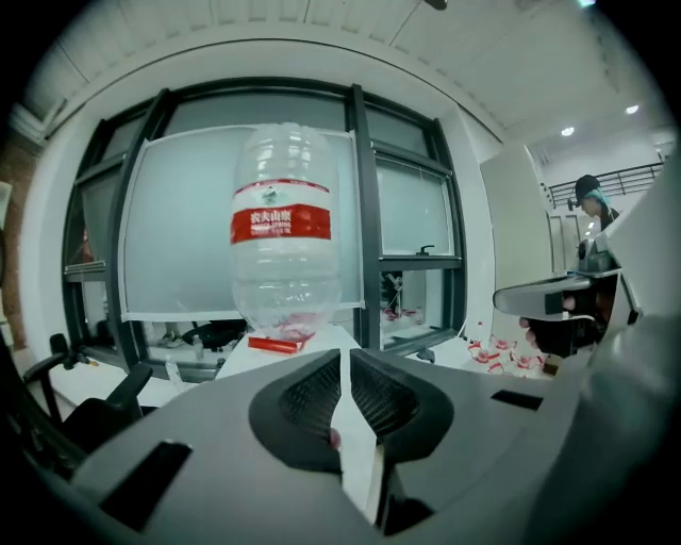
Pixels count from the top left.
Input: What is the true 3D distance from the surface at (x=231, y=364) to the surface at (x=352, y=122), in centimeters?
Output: Roughly 150 centimeters in a straight line.
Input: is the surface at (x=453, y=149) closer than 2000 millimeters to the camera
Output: yep
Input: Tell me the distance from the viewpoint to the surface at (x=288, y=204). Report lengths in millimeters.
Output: I'd estimate 238 millimeters.
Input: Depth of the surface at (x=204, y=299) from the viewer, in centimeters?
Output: Estimated at 72 centimeters.
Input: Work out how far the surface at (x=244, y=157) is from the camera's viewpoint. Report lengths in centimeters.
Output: 25 centimeters or so.
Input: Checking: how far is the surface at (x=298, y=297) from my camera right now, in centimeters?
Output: 26 centimeters from the camera.
